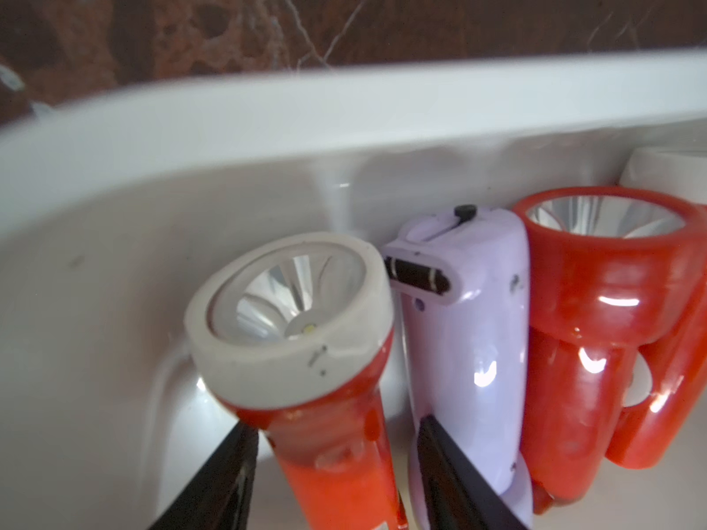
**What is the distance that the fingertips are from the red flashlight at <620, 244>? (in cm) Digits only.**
9.2

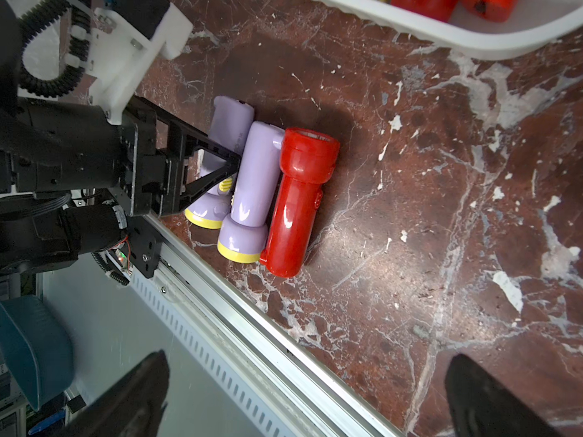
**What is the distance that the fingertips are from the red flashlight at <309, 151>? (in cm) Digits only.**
14.5

